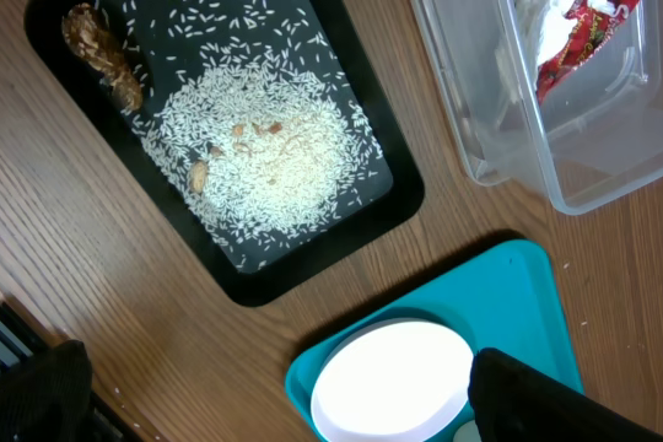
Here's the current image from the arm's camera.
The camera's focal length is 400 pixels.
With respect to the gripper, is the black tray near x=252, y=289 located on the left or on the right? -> Left, I think.
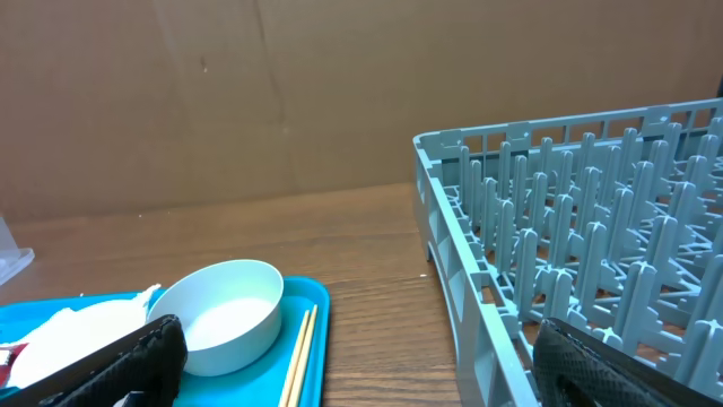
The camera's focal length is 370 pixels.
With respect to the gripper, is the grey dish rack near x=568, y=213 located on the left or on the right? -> Right, I think.
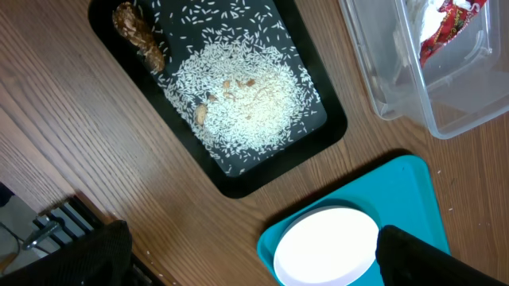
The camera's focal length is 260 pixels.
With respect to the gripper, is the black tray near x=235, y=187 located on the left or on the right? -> Left, I think.
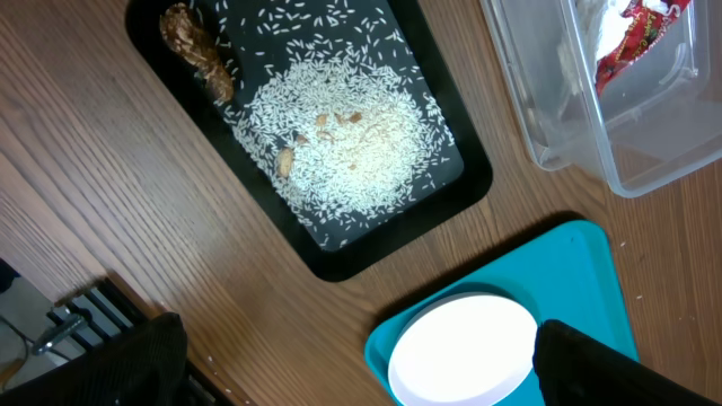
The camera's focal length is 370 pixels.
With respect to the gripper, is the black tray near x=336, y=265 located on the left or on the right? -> Left, I think.
